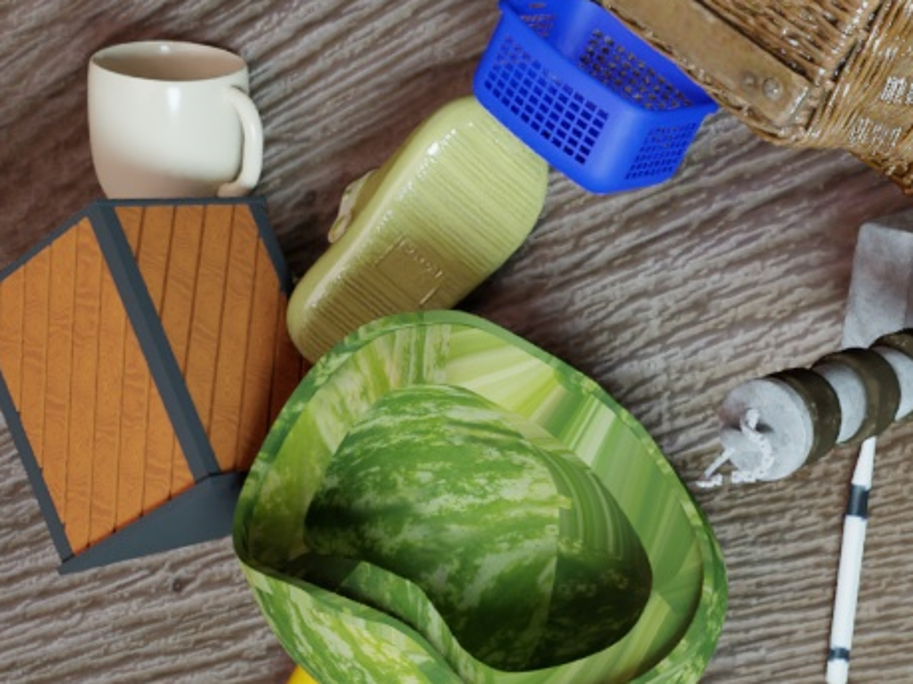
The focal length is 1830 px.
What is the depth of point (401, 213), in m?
1.026
